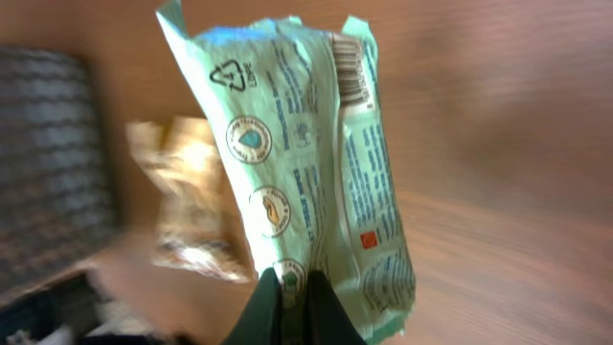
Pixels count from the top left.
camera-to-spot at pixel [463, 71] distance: 8 inches
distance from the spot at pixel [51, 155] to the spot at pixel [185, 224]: 10 inches
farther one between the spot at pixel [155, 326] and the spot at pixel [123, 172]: the spot at pixel [155, 326]
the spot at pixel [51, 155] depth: 18 inches
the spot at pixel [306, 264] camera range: 3 inches
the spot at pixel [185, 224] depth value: 15 inches
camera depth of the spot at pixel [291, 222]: 3 inches
